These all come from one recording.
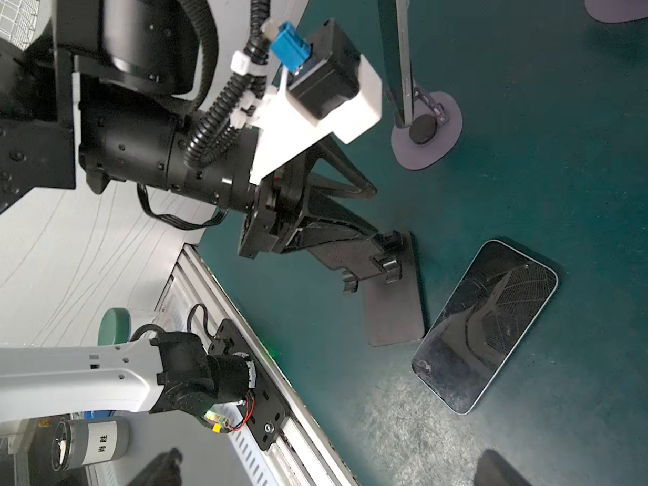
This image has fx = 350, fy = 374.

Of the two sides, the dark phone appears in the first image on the right.
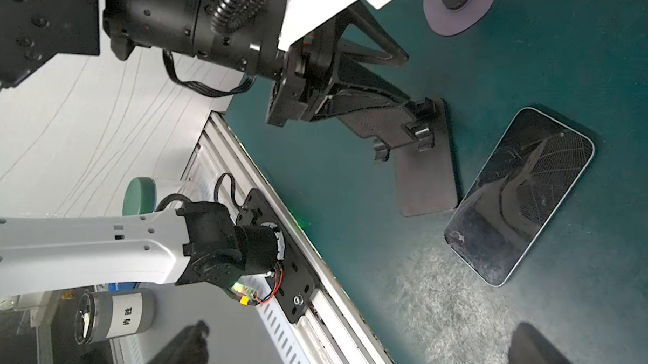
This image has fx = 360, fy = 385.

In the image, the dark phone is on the right.
